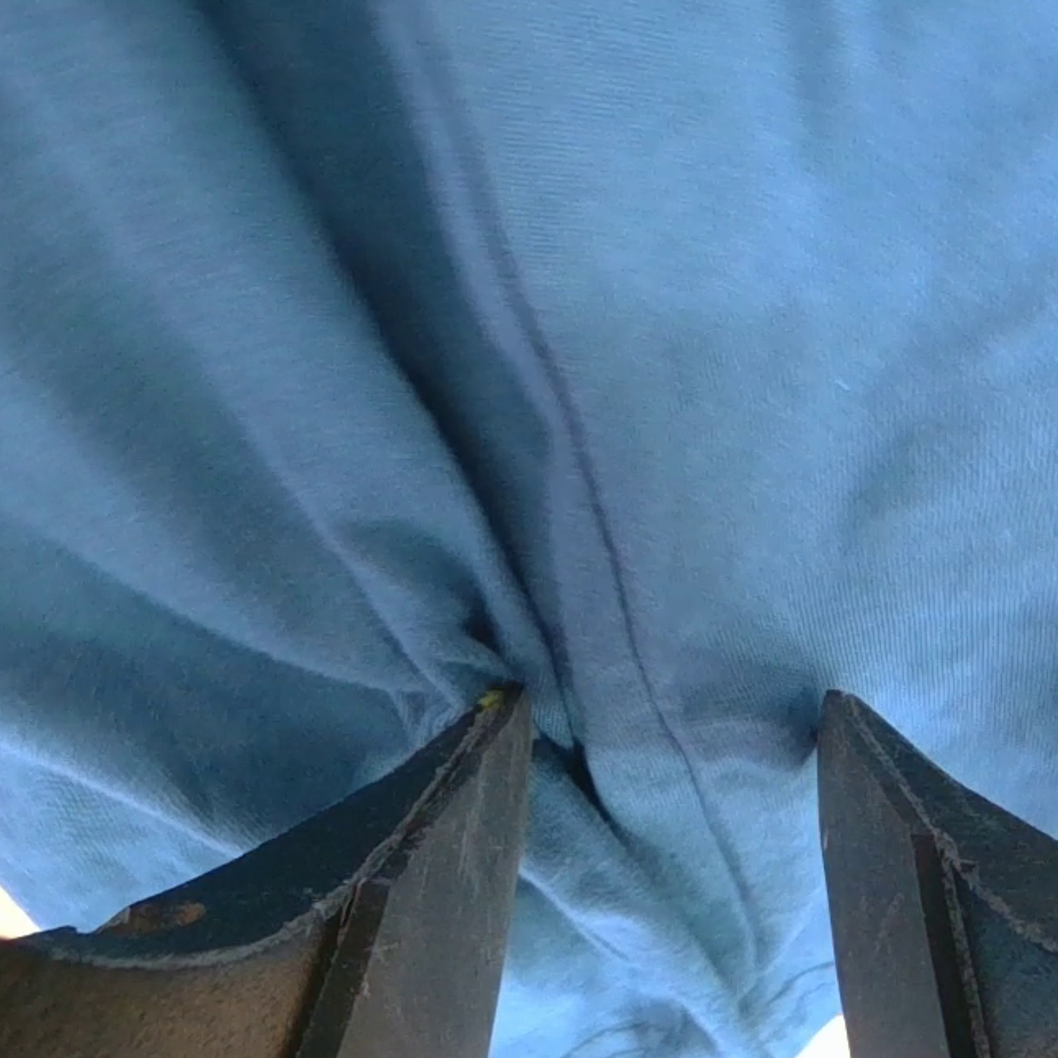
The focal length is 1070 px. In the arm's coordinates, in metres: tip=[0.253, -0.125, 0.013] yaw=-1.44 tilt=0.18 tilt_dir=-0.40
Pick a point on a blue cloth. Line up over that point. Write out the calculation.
Blue cloth: pixel (282, 362)
Spot straight below the gripper: (674, 726)
Gap right in the image ~ -0.041 m
Gap up in the image ~ 0.057 m
Image right, in the arm's axes = (cos(yaw), sin(yaw)) = (cos(-1.44), sin(-1.44)) = (0.130, -0.991)
Image up, in the arm's axes = (-sin(yaw), cos(yaw)) = (0.991, 0.130)
Move = gap right * image right + gap up * image up = -0.041 * (0.130, -0.991) + 0.057 * (0.991, 0.130) = (0.051, 0.048) m
Target = tip + move = (0.253, -0.125) + (0.051, 0.048) = (0.304, -0.077) m
Distance to move = sqrt(0.051**2 + 0.048**2) = 0.070 m
Lined up before the move (within 0.02 m)? 0.070 >= 0.02, so no
